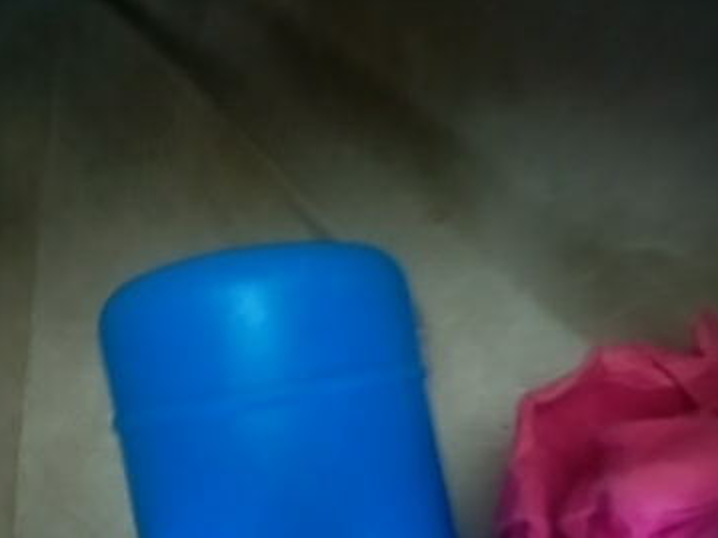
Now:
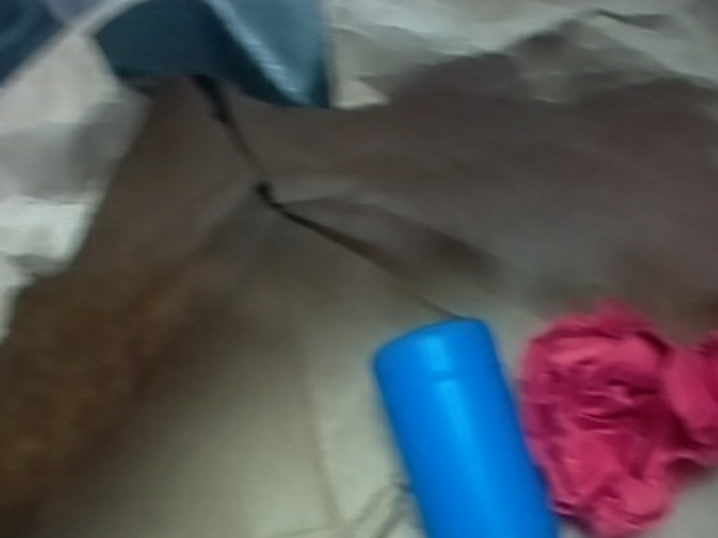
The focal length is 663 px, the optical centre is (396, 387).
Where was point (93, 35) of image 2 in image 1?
out of view
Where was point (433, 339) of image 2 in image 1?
[240, 311]
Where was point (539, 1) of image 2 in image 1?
out of view
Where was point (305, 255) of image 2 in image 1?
[96, 61]
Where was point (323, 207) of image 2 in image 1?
out of view
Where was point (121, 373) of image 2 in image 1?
out of view
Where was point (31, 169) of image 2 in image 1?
out of view
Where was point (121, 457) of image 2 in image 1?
out of view
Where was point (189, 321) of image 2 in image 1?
out of view
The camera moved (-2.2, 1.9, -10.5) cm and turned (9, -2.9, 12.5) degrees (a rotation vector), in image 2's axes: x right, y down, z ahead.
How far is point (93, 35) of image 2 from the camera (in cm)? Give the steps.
Match in image 1: out of view, so can't triangulate
Estimated depth: about 10.7 cm
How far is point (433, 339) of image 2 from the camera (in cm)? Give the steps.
Match in image 1: (240, 311)
Lens distortion: small
Without the rotation = (240, 311) rotated by (-9, 2.9, -12.5) degrees = (274, 446)
Shift in x = 274 - 433 = -159 px
Pixels from centre = 274 - 396 = -122 px
Depth = (focal length * move right - pixels from centre * move ahead) / shift = (663 * (-2.2) - (-122) * (-10.5)) / (-159) = (-1458.6 - 1281) / (-159) = -2739.6 / (-159) = 17.2 cm
